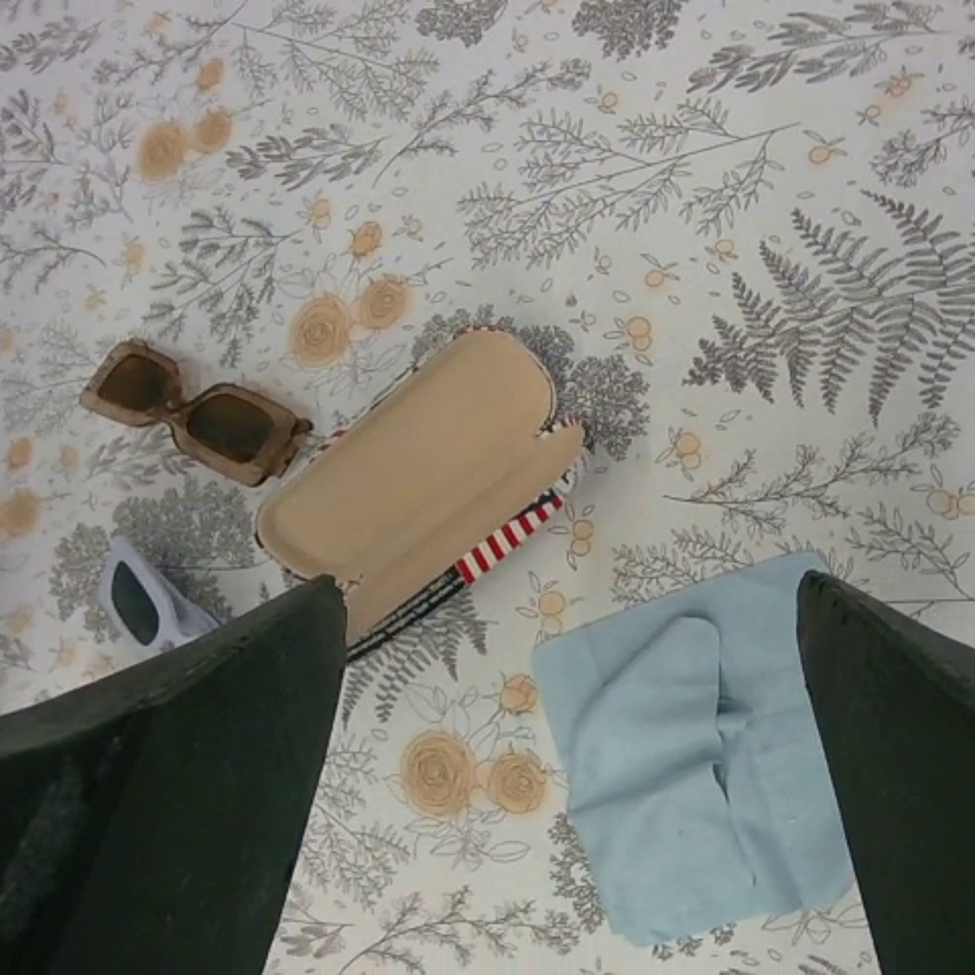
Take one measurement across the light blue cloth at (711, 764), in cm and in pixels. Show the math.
Actual size ≈ 13.2 cm
Edge pixels: (673, 593), (745, 914)
Size in pixels = sqrt((745 - 673)^2 + (914 - 593)^2) = 329 px
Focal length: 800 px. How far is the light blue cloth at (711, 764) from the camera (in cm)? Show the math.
Depth = focal length * actual size / size in pixels = 800 * 13.2 / 329 = 32.1 cm
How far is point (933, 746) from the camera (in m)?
0.093
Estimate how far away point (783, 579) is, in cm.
33.0
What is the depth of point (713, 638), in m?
0.334
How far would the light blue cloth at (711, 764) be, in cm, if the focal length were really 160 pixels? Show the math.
Depth = focal length * actual size / size in pixels = 160 * 13.2 / 329 = 6.4 cm
